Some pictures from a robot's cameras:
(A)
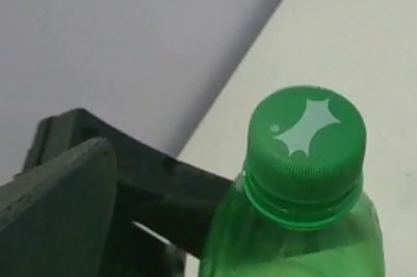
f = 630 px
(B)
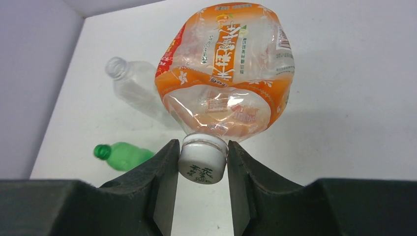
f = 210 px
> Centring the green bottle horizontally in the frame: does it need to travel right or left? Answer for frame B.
right
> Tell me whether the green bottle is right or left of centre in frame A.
right
